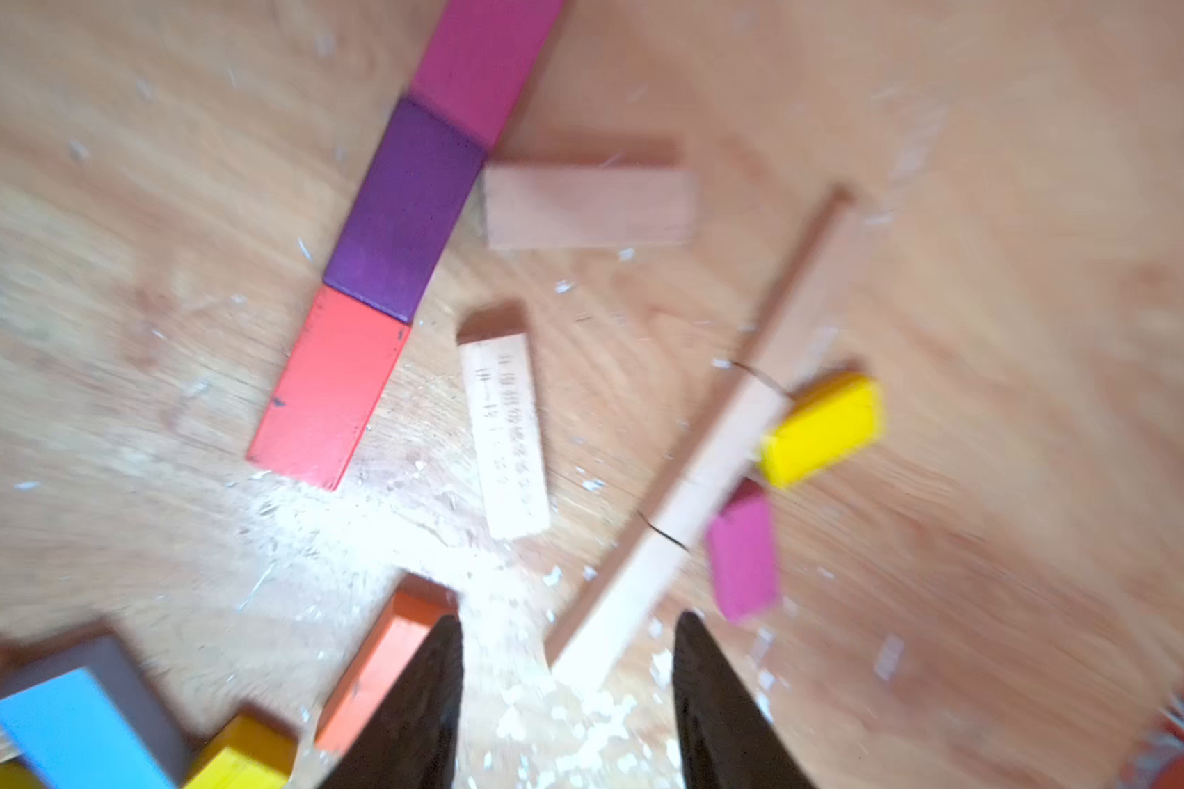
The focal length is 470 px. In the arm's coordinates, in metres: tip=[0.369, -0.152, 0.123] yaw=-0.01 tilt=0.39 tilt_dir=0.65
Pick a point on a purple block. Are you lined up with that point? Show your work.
Purple block: pixel (422, 173)
Spot straight below the gripper: (490, 449)
Error right in the picture ≈ -0.019 m
Error up in the picture ≈ 0.096 m
Picture right, in the arm's axes = (cos(yaw), sin(yaw)) = (cos(-0.01), sin(-0.01)) = (1.000, -0.010)
Picture up, in the arm's axes = (-sin(yaw), cos(yaw)) = (0.010, 1.000)
Move = error right × picture right + error up × picture up = -0.019 × (1.000, -0.010) + 0.096 × (0.010, 1.000) = (-0.018, 0.096) m
Target = tip + move = (0.369, -0.152) + (-0.018, 0.096) = (0.351, -0.056) m
Distance to move = √((-0.018)² + 0.096²) = 0.098 m
Lined up (within 0.02 m)? 0.098 ≥ 0.02, so no
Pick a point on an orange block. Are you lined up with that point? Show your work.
Orange block: pixel (348, 347)
Spot straight below the gripper: (490, 449)
Error right in the picture ≈ -0.046 m
Error up in the picture ≈ 0.044 m
Picture right, in the arm's axes = (cos(yaw), sin(yaw)) = (cos(-0.01), sin(-0.01)) = (1.000, -0.010)
Picture up, in the arm's axes = (-sin(yaw), cos(yaw)) = (0.010, 1.000)
Move = error right × picture right + error up × picture up = -0.046 × (1.000, -0.010) + 0.044 × (0.010, 1.000) = (-0.046, 0.044) m
Target = tip + move = (0.369, -0.152) + (-0.046, 0.044) = (0.323, -0.108) m
Distance to move = √((-0.046)² + 0.044²) = 0.064 m
Lined up (within 0.02 m)? 0.064 ≥ 0.02, so no
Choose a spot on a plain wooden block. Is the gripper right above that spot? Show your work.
Plain wooden block: pixel (547, 205)
Spot straight below the gripper: (490, 449)
Error right in the picture ≈ 0.023 m
Error up in the picture ≈ 0.087 m
Picture right, in the arm's axes = (cos(yaw), sin(yaw)) = (cos(-0.01), sin(-0.01)) = (1.000, -0.010)
Picture up, in the arm's axes = (-sin(yaw), cos(yaw)) = (0.010, 1.000)
Move = error right × picture right + error up × picture up = 0.023 × (1.000, -0.010) + 0.087 × (0.010, 1.000) = (0.024, 0.087) m
Target = tip + move = (0.369, -0.152) + (0.024, 0.087) = (0.393, -0.065) m
Distance to move = √(0.024² + 0.087²) = 0.090 m
Lined up (within 0.02 m)? 0.090 ≥ 0.02, so no
